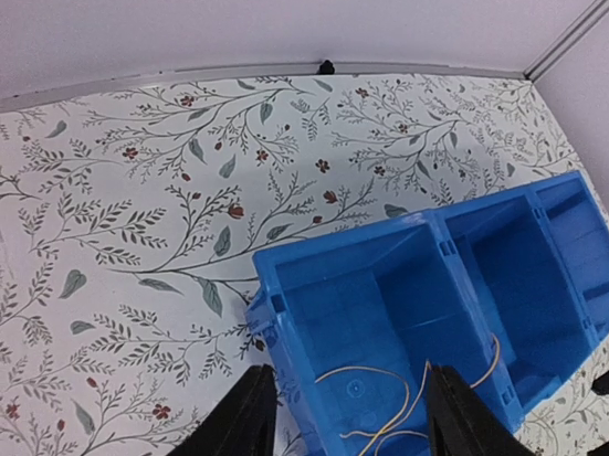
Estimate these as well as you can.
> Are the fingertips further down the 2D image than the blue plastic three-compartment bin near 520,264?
Yes.
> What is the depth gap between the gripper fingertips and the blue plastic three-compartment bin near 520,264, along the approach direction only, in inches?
10.4 inches from the fingertips.
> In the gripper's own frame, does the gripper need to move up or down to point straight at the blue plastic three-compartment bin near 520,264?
Go down.
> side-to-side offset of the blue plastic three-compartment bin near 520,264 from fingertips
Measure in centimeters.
Best guess: 19.3 centimeters to the right.
